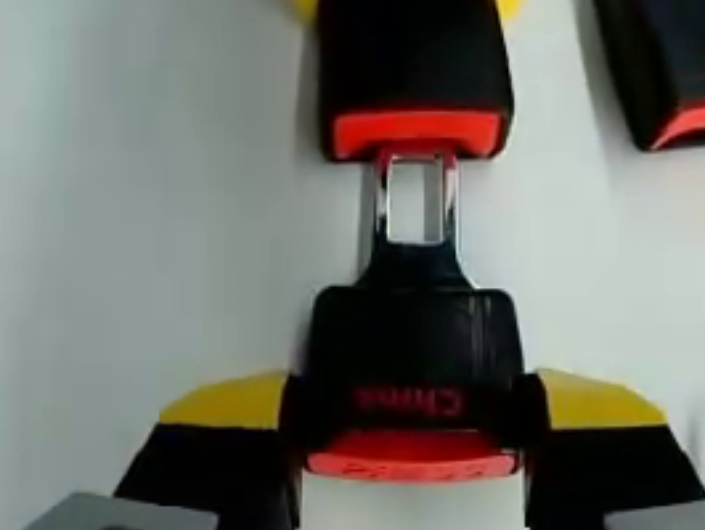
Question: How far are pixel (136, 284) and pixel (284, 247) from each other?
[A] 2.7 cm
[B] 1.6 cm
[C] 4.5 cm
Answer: [C] 4.5 cm

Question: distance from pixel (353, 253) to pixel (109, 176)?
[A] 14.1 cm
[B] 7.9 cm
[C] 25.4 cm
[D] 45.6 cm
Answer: [B] 7.9 cm

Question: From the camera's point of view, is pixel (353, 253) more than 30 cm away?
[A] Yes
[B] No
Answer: [B] No

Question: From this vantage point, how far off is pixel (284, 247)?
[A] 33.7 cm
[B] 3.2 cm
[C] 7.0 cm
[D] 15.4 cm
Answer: [D] 15.4 cm

